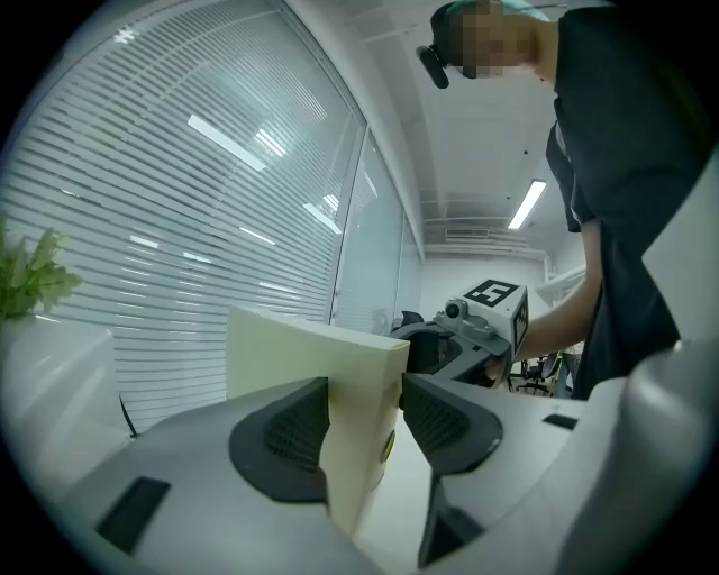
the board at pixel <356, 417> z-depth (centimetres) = 10
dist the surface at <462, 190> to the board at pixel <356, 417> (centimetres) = 354
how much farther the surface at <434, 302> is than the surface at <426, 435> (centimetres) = 377
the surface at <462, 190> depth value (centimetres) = 251
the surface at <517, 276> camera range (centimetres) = 326
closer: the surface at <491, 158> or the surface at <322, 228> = surface at <322, 228>
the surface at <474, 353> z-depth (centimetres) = 14
